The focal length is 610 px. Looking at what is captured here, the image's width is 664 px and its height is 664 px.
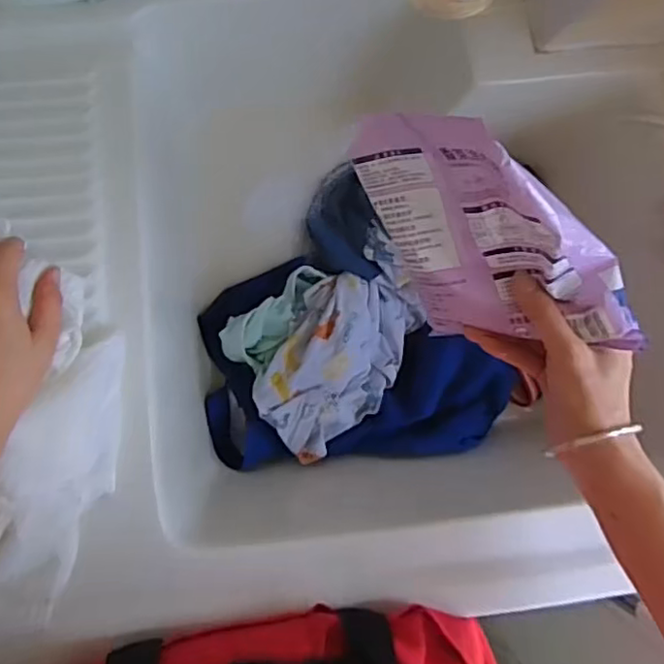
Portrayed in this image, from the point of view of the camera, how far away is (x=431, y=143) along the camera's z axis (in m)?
0.38

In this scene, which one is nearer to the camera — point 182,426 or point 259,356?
point 182,426

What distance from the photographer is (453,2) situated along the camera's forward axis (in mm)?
269

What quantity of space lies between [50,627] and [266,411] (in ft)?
0.73

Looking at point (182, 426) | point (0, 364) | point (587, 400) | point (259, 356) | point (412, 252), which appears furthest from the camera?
point (259, 356)

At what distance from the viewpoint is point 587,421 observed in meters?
0.40

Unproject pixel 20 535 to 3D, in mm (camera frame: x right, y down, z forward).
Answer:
(-197, 121, 401)

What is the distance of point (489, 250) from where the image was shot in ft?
1.37

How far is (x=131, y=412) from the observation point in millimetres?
457

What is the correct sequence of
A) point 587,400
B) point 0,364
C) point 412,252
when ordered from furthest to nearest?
point 412,252 > point 587,400 > point 0,364

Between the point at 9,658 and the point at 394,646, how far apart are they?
24.8 centimetres

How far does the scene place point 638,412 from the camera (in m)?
0.57

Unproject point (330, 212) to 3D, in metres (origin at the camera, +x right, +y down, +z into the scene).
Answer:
(-0.005, -0.131, 0.637)

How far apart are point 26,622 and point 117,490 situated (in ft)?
0.31

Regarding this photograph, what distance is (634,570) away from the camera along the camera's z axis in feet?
1.33

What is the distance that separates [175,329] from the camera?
1.803 feet

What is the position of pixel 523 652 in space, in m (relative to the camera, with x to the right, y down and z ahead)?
(0.347, 0.573, 1.375)

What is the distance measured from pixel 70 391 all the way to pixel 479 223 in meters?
0.29

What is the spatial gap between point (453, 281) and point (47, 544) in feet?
1.05

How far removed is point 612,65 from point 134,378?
17.95 inches

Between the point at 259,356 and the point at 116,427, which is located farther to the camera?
the point at 259,356

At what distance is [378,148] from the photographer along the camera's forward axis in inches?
16.45

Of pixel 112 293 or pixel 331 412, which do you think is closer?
pixel 112 293
